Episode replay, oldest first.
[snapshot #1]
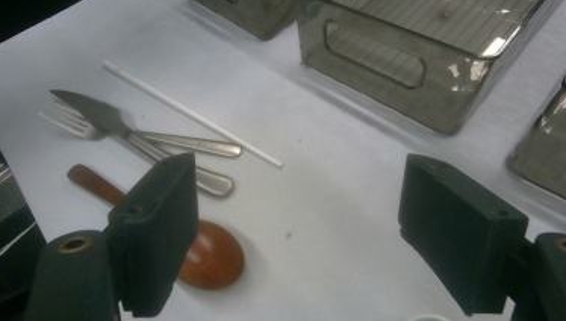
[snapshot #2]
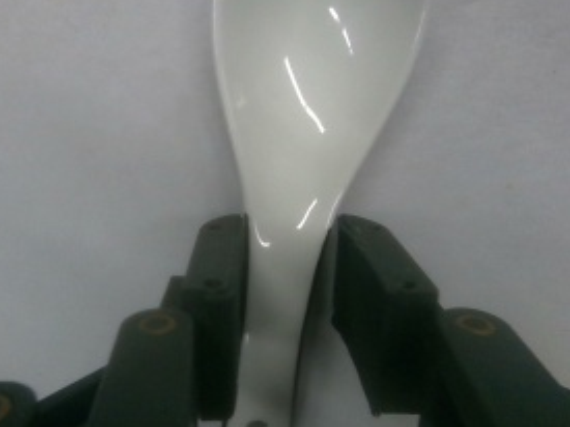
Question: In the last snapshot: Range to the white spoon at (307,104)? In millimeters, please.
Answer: 87 mm

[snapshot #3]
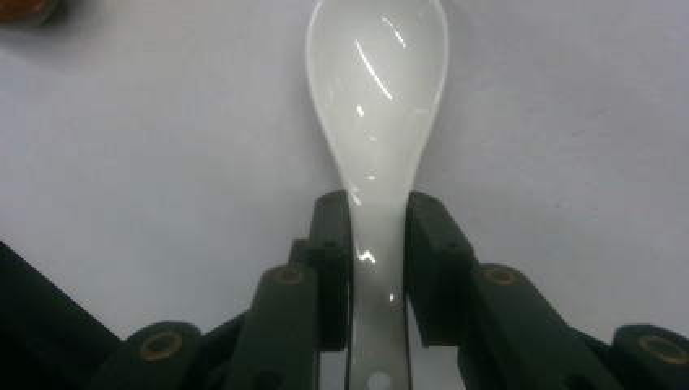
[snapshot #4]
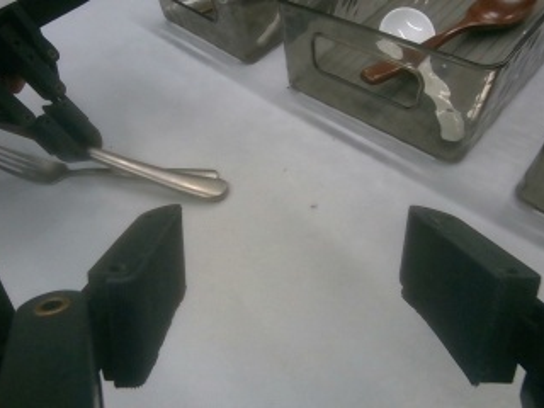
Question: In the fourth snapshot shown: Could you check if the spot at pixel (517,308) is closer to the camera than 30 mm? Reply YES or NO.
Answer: NO

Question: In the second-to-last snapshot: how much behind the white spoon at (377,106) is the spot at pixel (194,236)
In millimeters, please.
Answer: 41 mm

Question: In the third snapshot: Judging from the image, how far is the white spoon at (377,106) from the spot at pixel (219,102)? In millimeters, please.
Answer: 67 mm

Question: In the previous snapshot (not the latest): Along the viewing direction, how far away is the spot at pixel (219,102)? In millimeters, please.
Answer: 129 mm

